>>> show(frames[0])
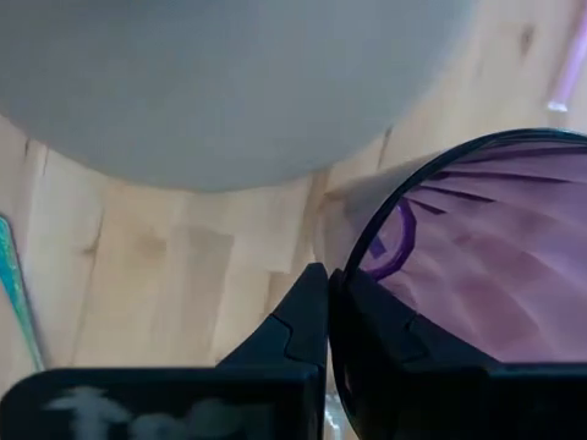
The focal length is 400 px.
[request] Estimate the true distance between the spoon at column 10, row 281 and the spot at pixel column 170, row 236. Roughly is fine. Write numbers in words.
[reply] eleven centimetres
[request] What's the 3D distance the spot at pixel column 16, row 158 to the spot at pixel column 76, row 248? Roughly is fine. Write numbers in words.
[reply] seven centimetres
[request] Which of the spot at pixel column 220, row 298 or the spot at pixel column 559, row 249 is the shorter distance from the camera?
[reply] the spot at pixel column 559, row 249
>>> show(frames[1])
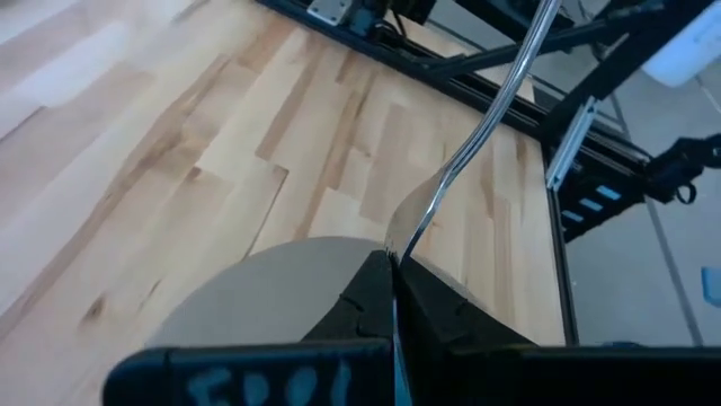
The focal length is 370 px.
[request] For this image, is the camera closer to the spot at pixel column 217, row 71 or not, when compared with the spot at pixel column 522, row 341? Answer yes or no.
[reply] no
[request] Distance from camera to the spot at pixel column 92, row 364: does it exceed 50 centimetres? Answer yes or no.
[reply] no
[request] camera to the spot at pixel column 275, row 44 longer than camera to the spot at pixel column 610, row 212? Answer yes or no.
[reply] no
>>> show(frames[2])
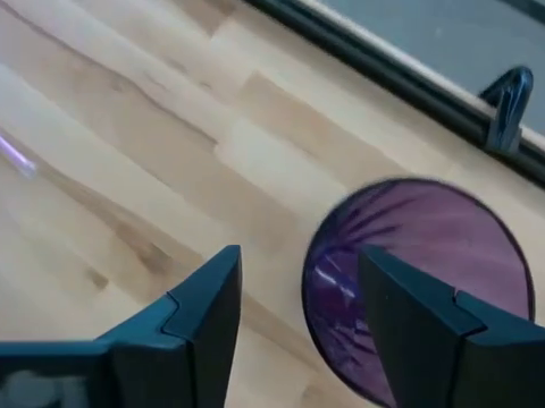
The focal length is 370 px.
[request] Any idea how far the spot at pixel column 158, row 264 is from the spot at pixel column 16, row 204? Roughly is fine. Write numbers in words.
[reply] thirteen centimetres
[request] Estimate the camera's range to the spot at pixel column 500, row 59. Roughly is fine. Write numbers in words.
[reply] one hundred twenty-five centimetres
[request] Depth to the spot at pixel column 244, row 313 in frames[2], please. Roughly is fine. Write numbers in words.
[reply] twenty-nine centimetres
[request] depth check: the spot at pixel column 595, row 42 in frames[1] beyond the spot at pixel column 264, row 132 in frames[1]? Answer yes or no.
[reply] yes
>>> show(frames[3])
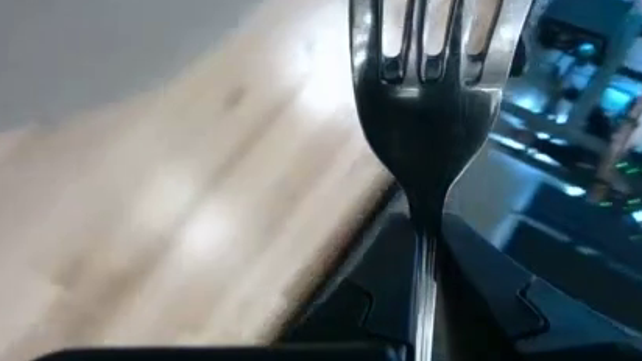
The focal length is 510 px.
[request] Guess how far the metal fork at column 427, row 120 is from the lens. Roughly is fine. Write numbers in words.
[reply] ten centimetres
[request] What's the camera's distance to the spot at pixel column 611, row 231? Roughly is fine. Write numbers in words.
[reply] three hundred ninety-eight centimetres
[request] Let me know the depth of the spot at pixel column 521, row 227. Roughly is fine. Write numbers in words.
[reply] four hundred thirty-seven centimetres
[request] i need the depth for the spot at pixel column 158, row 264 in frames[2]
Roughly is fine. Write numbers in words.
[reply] thirty centimetres
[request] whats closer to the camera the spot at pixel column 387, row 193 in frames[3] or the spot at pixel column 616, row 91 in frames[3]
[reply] the spot at pixel column 387, row 193 in frames[3]
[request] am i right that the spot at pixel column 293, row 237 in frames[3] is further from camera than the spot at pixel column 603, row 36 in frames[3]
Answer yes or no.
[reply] no
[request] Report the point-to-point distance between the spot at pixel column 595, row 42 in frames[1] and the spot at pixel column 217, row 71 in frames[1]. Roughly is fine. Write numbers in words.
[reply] fifty centimetres
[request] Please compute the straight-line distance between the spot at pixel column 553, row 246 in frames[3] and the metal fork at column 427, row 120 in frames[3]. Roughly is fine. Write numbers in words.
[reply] four hundred sixty-two centimetres
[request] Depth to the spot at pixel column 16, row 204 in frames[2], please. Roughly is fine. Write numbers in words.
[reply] thirty-one centimetres
